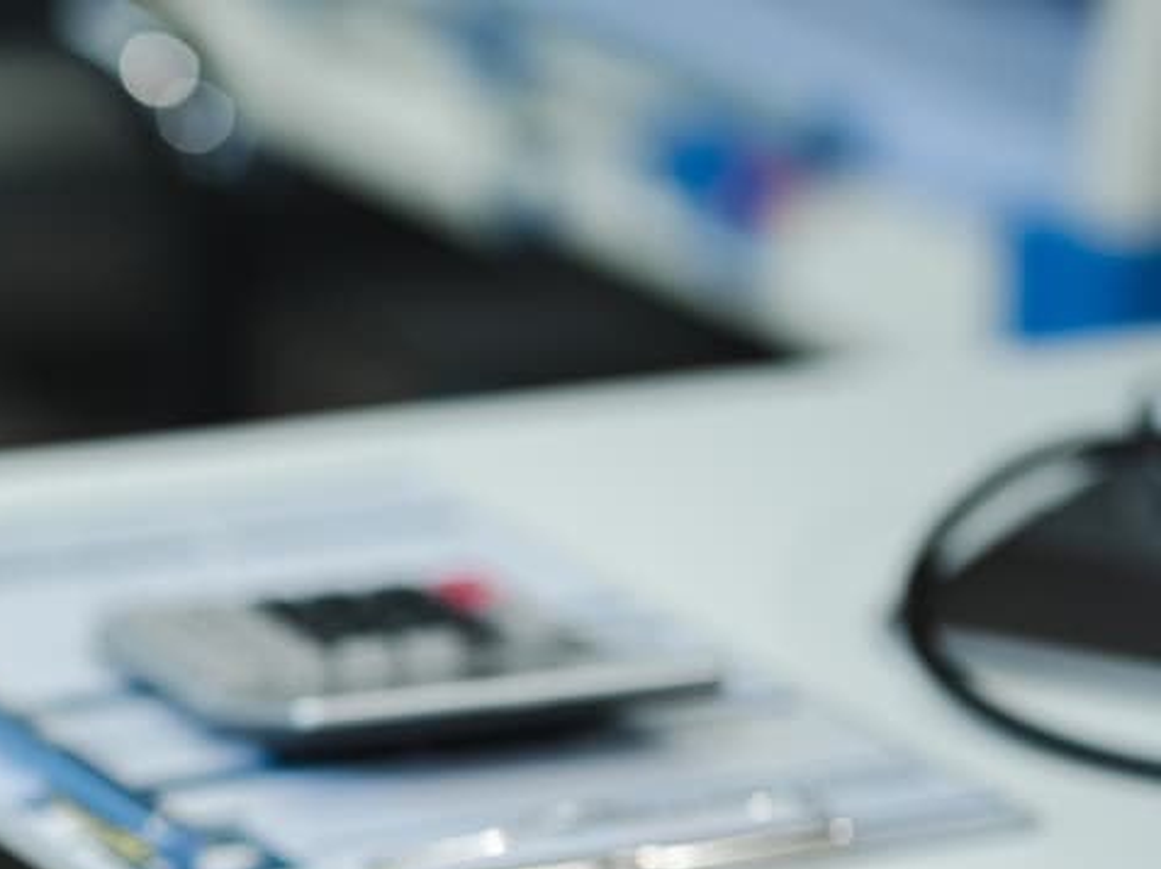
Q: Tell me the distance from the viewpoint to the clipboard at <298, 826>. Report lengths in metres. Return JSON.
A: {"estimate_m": 1.183}
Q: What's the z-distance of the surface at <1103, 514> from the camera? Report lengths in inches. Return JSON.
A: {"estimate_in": 54.8}
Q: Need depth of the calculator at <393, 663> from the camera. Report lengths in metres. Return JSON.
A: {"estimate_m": 1.217}
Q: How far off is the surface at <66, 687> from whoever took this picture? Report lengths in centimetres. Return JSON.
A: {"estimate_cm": 126.8}
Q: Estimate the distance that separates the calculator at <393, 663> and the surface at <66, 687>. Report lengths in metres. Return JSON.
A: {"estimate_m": 0.094}
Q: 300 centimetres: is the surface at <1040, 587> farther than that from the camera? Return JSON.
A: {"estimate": false}
